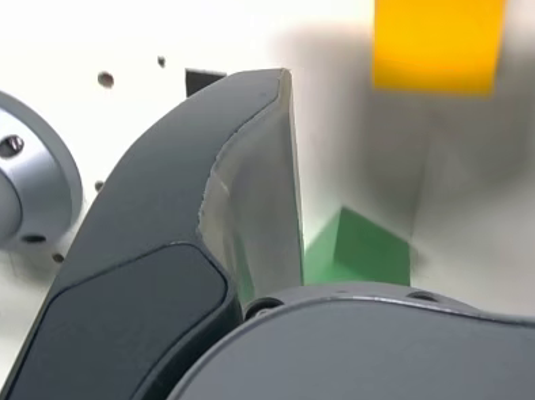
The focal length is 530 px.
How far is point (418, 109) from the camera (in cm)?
22.9
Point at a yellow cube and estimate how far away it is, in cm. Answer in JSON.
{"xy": [440, 0], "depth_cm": 16.5}
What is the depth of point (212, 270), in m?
0.070
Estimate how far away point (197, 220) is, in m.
0.078
